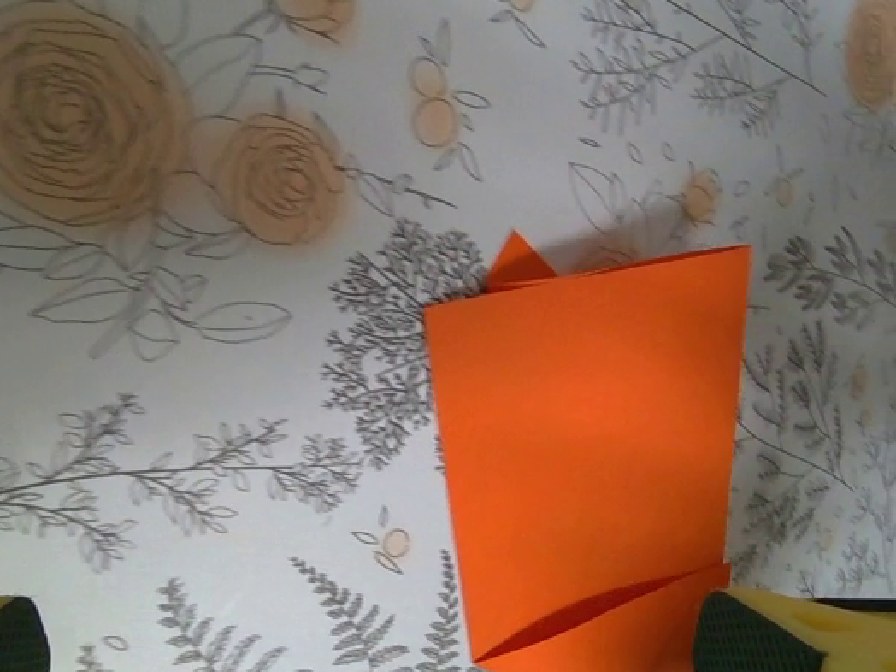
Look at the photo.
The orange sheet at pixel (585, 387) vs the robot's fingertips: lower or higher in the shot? In the shot, the orange sheet at pixel (585, 387) appears higher than the robot's fingertips.
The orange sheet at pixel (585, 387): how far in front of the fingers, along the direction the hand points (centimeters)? 9.9 centimeters ahead.
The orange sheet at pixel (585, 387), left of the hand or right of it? Right, that's it.
